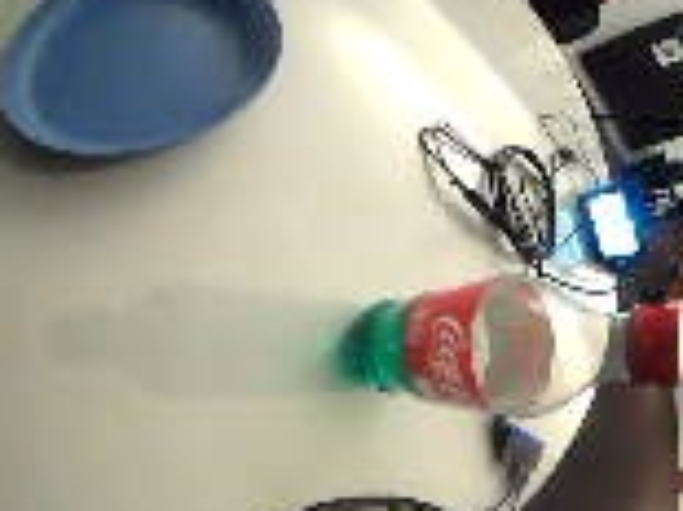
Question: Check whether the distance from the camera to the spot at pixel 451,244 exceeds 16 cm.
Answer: yes

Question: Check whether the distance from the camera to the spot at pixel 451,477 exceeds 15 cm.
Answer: yes

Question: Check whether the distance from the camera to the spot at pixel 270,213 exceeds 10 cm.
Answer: yes

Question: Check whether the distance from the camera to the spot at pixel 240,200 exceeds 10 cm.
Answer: yes

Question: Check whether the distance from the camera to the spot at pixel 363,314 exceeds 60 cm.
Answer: no

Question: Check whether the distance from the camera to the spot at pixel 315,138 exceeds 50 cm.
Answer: no

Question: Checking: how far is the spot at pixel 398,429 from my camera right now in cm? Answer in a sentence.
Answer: Looking through the camera, the spot at pixel 398,429 is about 26.7 cm away.

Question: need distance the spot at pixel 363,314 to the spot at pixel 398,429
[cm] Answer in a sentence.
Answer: The direct distance between the spot at pixel 363,314 and the spot at pixel 398,429 works out to 11.1 cm.

